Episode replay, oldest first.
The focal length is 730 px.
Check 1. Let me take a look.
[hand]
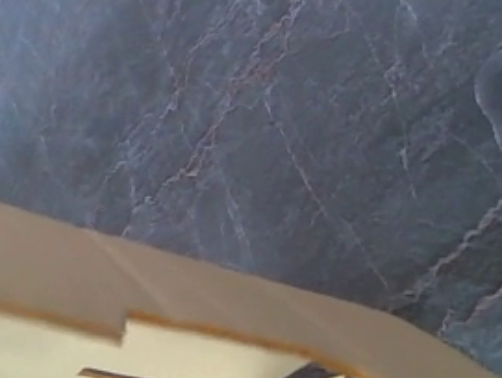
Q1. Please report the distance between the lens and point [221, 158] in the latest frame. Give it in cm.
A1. Approximately 17.0 cm

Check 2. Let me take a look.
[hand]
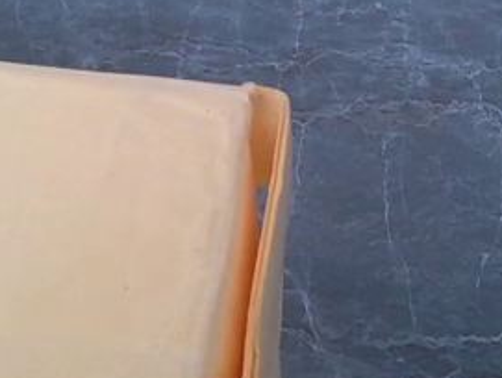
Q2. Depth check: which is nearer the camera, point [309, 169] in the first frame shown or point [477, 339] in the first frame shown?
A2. Point [477, 339] in the first frame shown

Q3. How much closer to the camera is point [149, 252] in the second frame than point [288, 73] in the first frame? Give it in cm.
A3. 7.1 cm

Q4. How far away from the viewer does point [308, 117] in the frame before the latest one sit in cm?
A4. Approximately 14.8 cm

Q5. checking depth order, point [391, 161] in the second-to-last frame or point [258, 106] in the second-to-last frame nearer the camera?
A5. Point [391, 161] in the second-to-last frame

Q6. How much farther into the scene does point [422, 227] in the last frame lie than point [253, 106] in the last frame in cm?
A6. Approximately 8.5 cm

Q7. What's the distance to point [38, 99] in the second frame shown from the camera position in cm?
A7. Approximately 9.2 cm

